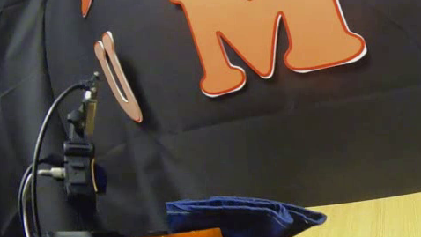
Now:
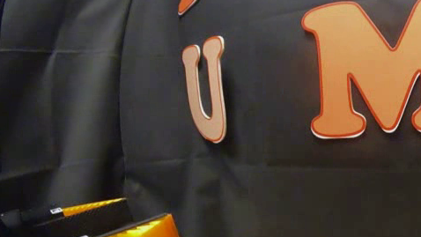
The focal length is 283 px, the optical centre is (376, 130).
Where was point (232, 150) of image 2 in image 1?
[154, 125]
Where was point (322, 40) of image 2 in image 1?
[188, 7]
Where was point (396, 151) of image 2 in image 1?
[283, 95]
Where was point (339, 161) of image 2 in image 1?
[237, 114]
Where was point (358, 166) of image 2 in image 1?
[254, 116]
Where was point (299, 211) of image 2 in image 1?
[222, 167]
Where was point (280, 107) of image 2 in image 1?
[176, 78]
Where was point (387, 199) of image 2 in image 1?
[290, 142]
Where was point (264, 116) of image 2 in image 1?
[167, 89]
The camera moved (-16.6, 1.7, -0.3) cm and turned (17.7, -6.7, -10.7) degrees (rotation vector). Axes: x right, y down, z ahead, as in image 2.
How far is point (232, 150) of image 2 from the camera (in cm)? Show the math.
Match in image 1: (154, 125)
Lens distortion: too large to triangulate
Estimated depth: about 65.7 cm
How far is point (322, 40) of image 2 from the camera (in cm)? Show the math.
Match in image 1: (188, 7)
Lens distortion: too large to triangulate
Estimated depth: about 56.4 cm
